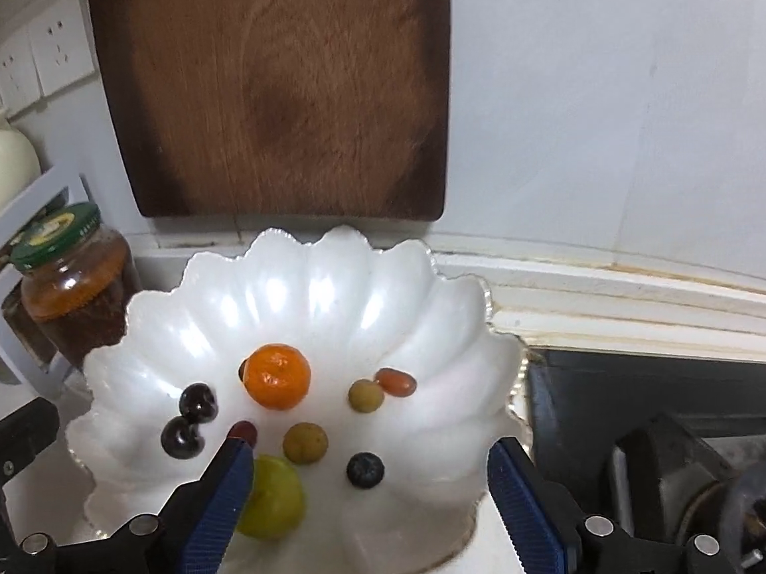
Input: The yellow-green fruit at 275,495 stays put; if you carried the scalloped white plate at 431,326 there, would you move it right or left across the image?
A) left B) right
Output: A
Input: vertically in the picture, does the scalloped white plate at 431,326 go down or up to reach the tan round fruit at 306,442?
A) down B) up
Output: A
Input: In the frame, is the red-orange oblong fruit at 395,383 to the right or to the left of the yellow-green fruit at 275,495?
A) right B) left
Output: A
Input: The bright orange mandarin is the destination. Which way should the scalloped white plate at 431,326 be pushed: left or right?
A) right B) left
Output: B
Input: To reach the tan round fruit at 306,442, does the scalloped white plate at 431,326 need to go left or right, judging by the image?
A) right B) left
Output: B
